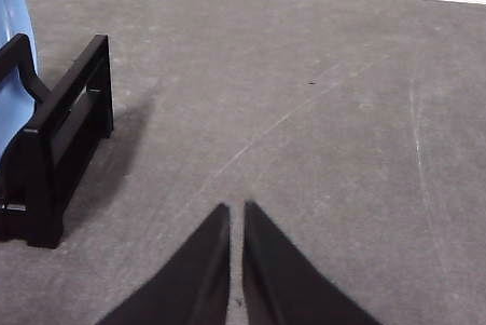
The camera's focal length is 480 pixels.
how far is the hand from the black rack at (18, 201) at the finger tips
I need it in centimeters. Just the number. 19.1
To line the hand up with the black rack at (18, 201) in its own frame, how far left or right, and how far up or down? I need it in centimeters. left: 12.0 / down: 7.6
